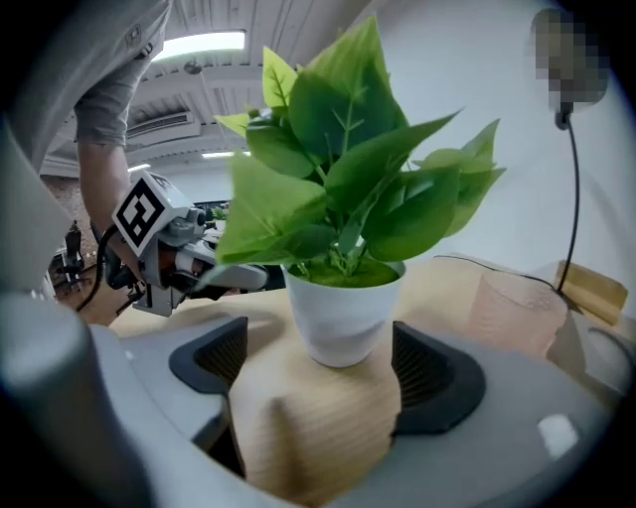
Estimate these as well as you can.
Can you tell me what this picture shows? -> A leafy green plant in a white pot stands on a wooden table in front of a gripper's open black-tipped jaws.
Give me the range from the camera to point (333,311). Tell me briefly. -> Roughly 10.0 centimetres from the viewpoint.
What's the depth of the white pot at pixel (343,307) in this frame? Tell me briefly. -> It's about 9.8 centimetres away.
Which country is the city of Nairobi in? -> Kenya
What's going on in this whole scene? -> A gripper with open jaws faces a green potted plant on a light wooden table. On the left, a person in a grey T-shirt is beside another device with a black-and-white marker on it. A pinkish translucent container and a thin dark cable are on the right, against a white wall.
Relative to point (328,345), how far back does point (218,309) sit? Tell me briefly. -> Close to 10.1 centimetres.
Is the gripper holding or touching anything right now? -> Nothing that I can see; its jaws are open.
